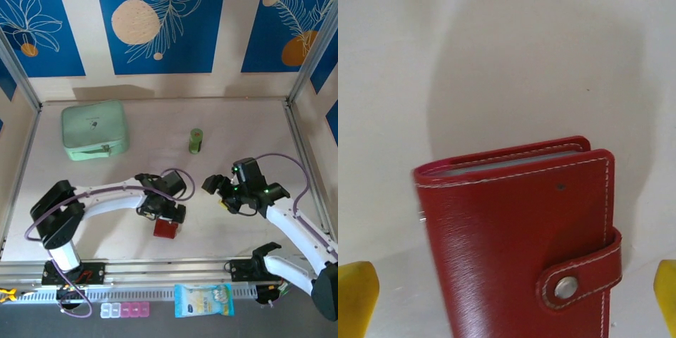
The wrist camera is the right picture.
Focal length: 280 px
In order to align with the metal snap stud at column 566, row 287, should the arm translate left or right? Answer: I'd say right.
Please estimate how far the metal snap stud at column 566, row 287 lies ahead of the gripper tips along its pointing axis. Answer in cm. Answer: Approximately 1.0cm.
